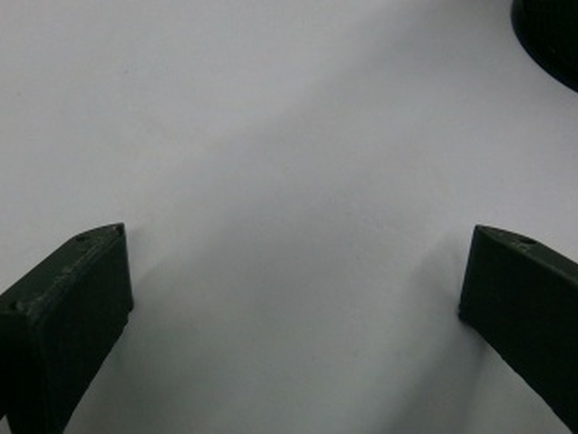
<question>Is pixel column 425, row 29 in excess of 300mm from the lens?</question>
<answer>No.</answer>
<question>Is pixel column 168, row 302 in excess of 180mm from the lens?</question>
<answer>No.</answer>
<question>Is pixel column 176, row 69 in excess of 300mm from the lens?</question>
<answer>No.</answer>
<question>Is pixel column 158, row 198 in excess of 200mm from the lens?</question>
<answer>No.</answer>
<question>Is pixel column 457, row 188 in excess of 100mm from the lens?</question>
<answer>Yes.</answer>
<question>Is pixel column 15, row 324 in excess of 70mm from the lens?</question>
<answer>No.</answer>
